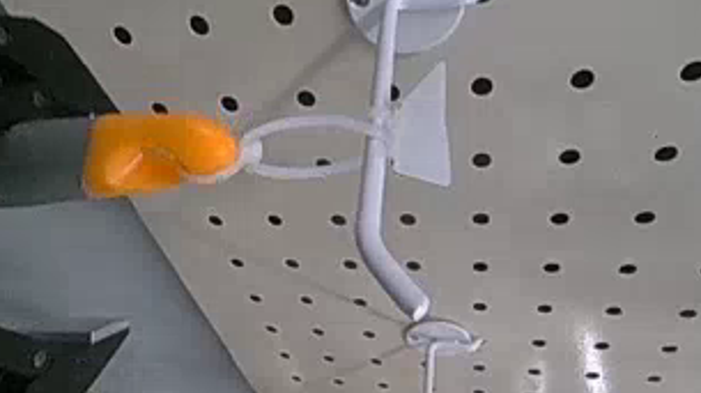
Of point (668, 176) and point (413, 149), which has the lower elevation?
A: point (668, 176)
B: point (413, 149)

A: point (668, 176)

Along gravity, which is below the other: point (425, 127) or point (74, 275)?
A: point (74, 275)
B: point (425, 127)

A: point (74, 275)

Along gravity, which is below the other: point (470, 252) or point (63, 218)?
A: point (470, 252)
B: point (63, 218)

B: point (63, 218)

